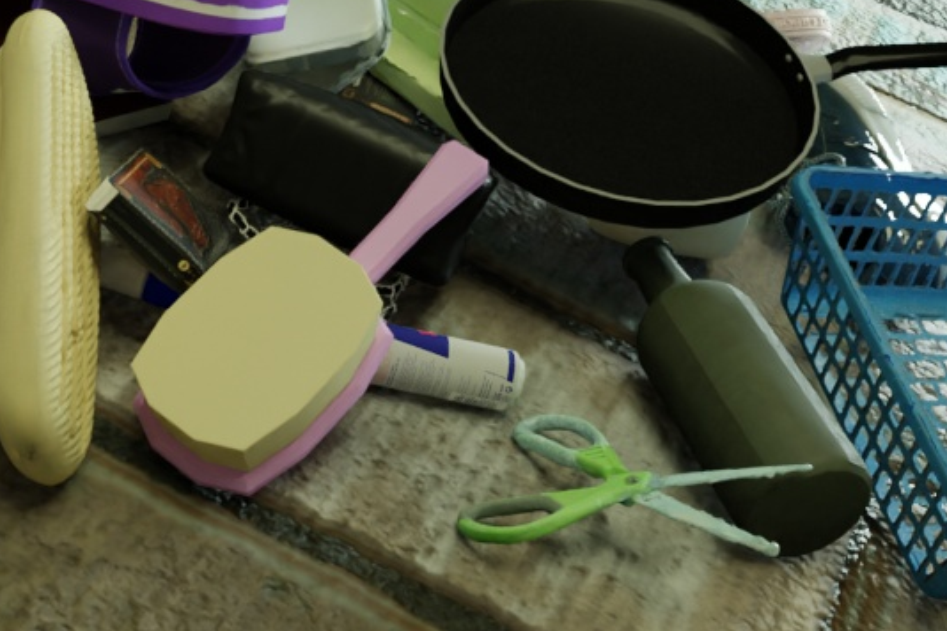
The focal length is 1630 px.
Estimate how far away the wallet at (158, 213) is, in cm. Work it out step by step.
Opposite edges: (112, 173), (208, 269)
Real span across the line of sight ≈ 7.0 cm
Span in the image = sqrt((208 - 112)^2 + (269 - 173)^2) = 136 px
Distance from the camera = focal length * real span / span in the image = 1630 * 7.0 / 136 = 83.9 cm
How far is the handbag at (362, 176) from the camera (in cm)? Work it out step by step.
Opposite edges: (225, 117), (466, 237)
Real span across the line of sight ≈ 15.4 cm
Span in the image = sqrt((466 - 225)^2 + (237 - 117)^2) = 269 px
Distance from the camera = focal length * real span / span in the image = 1630 * 15.4 / 269 = 93.3 cm
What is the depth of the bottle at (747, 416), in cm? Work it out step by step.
Opposite edges: (642, 239), (826, 545)
Real span across the line of sight ≈ 19.3 cm
Span in the image = sqrt((826 - 642)^2 + (545 - 239)^2) = 357 px
Distance from the camera = focal length * real span / span in the image = 1630 * 19.3 / 357 = 88.1 cm
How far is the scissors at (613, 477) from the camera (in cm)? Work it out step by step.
Opposite edges: (457, 528), (778, 544)
Real span across the line of sight ≈ 15.5 cm
Span in the image = sqrt((778 - 457)^2 + (544 - 528)^2) = 321 px
Distance from the camera = focal length * real span / span in the image = 1630 * 15.5 / 321 = 78.7 cm
